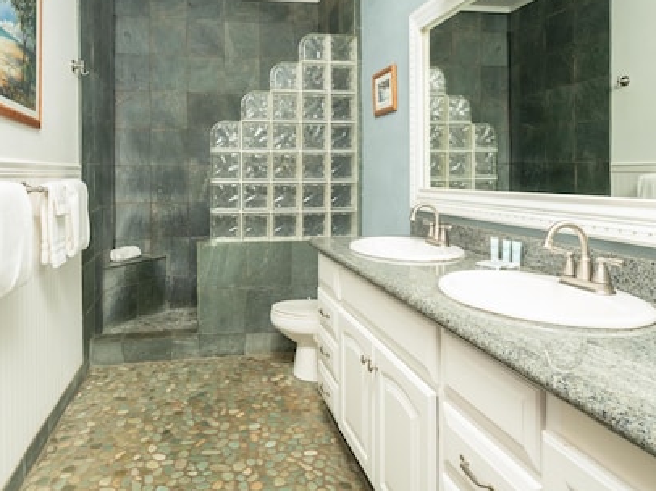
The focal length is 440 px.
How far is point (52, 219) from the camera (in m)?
1.654
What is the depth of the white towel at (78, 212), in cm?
186.7
